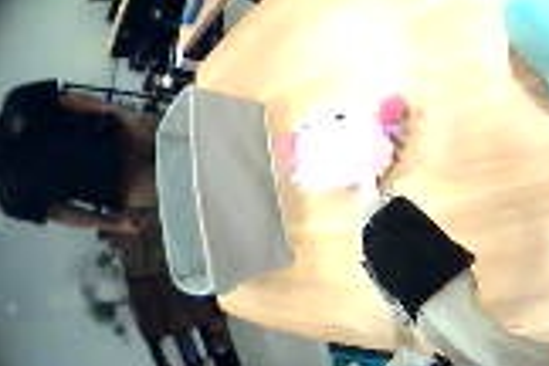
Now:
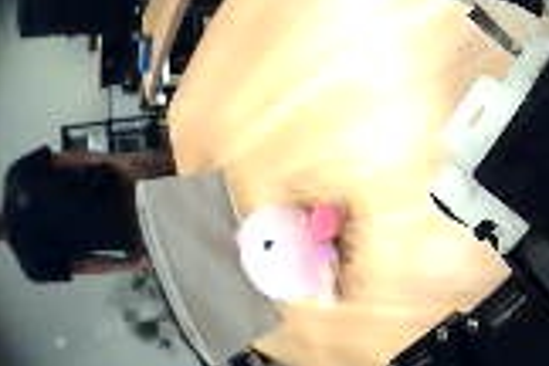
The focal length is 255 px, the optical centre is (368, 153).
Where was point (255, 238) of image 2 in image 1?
[326, 113]
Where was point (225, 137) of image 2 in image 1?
[275, 74]
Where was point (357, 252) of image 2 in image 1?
[406, 150]
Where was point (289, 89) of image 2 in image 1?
[361, 26]
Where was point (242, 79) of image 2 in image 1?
[309, 24]
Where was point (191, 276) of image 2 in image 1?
[216, 182]
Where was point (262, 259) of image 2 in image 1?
[330, 129]
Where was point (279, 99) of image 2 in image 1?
[349, 34]
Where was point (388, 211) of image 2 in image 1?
[440, 105]
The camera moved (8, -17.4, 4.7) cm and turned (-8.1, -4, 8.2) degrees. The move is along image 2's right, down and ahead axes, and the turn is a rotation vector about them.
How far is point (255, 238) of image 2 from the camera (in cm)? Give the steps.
In image 1: (326, 113)
Lens distortion: too large to triangulate
Estimated depth ~ 25.0 cm
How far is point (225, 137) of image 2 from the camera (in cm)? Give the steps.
In image 1: (275, 74)
Lens distortion: too large to triangulate
Estimated depth ~ 43.2 cm
